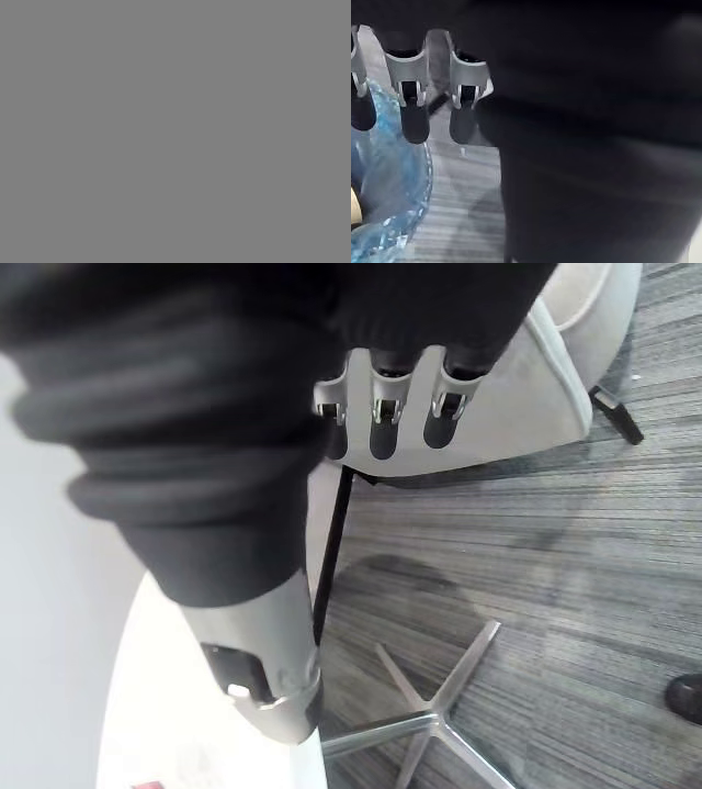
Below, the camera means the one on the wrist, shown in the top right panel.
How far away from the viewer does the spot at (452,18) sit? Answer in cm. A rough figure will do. 7 cm
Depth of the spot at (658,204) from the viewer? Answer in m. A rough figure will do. 0.06 m
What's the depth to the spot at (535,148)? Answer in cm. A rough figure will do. 6 cm
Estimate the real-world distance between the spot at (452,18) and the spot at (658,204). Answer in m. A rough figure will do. 0.06 m
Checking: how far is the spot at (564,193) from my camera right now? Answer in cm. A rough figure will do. 7 cm
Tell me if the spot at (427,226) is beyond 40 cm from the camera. yes
